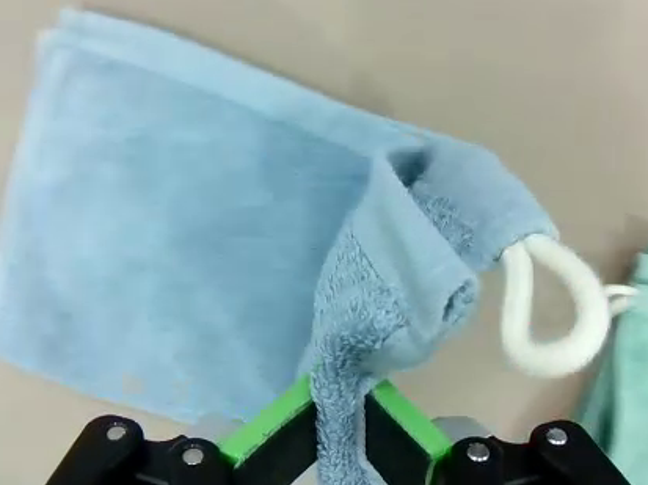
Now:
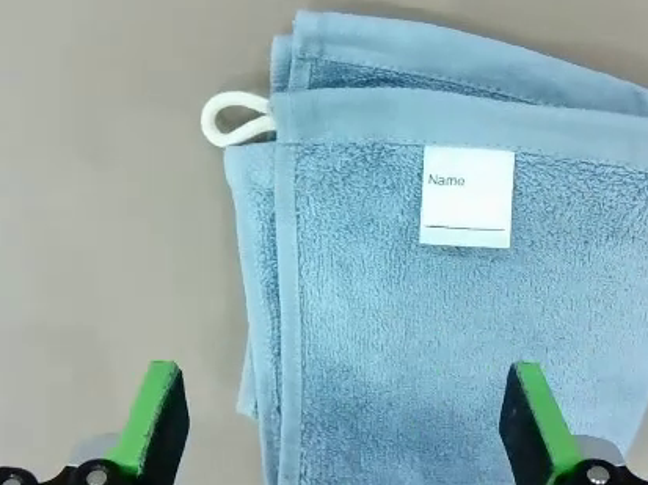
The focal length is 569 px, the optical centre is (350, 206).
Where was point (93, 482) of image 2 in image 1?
on the gripper
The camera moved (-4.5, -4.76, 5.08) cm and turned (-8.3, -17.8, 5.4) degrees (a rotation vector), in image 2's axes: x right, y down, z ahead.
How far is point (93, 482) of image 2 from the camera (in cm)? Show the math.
Same point in image 1: it moves with the camera, so can't triangulate
Depth: about 9.0 cm
